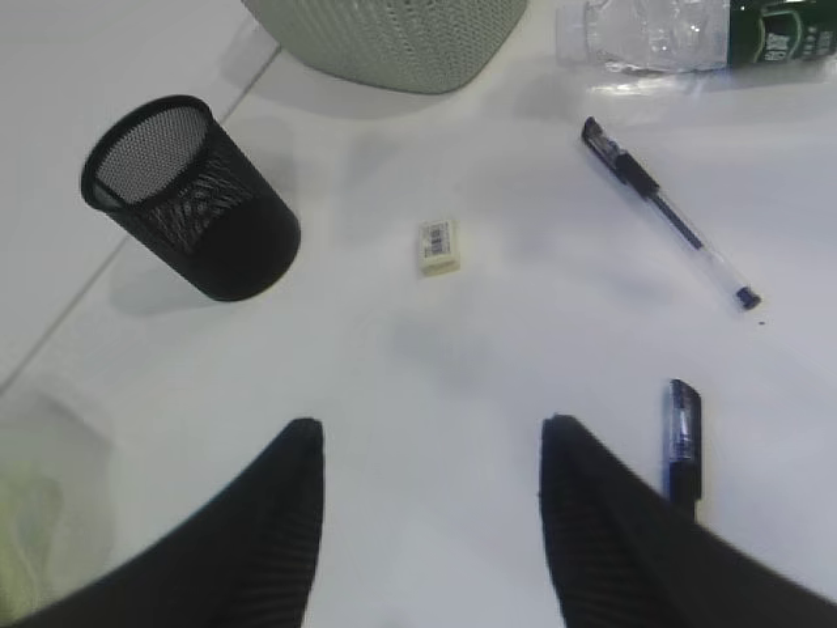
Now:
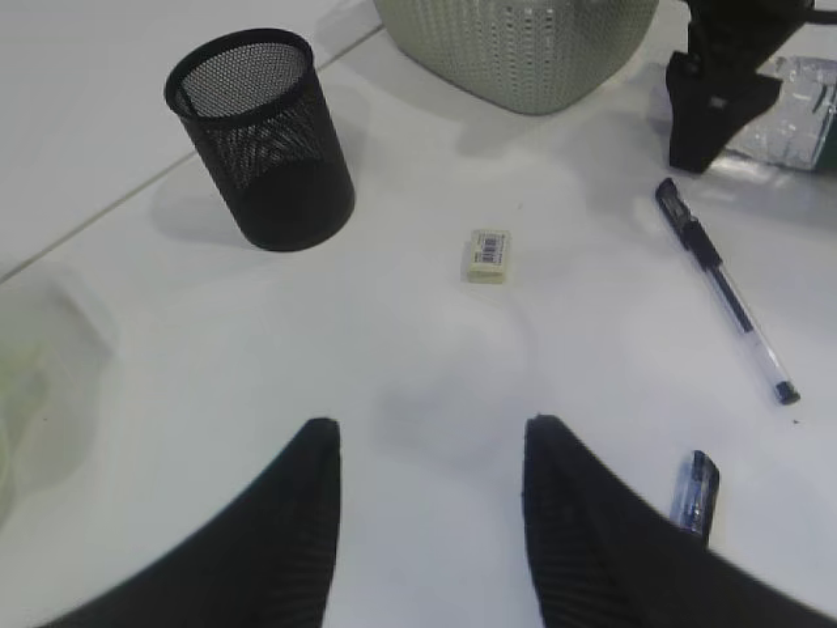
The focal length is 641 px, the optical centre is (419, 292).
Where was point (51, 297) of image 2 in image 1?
[43, 406]
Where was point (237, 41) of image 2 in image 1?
[135, 113]
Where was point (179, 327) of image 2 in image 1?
[167, 401]
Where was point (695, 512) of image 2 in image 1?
[683, 439]
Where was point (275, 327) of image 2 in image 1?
[255, 375]
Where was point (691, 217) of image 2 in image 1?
[620, 151]
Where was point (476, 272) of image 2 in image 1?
[430, 267]
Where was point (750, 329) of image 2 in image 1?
[700, 245]
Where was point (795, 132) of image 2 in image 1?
[699, 33]
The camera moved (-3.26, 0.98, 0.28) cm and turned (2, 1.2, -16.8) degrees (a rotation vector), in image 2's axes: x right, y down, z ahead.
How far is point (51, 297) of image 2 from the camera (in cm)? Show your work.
Match in image 1: (43, 406)
Lens distortion: small
With the camera's turn undone = (43, 406) rotated by (-2, -1.2, 16.8) degrees = (3, 313)
Disparity in x = 3 − 51 = -48 px
Pixels from centre = 3 − 419 = -416 px
Depth = (focal length × move right − pixels from centre × move ahead) ÷ disparity = (641 × (-3.26) − (-416) × 0.28) ÷ (-48) = (-2089.66 − (-116.48)) ÷ (-48) = -1973.18 ÷ (-48) = 41.1 cm
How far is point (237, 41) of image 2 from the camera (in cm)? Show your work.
Match in image 1: (135, 113)
Lens distortion: small
With the camera's turn undone = (135, 113) rotated by (-2, -1.2, 16.8) degrees = (183, 59)
Disparity in x = 183 − 237 = -54 px
Pixels from centre = 183 − 419 = -236 px
Depth = (focal length × move right − pixels from centre × move ahead) ÷ disparity = (641 × (-3.26) − (-236) × 0.28) ÷ (-54) = (-2089.66 − (-66.08)) ÷ (-54) = -2023.58 ÷ (-54) = 37.5 cm
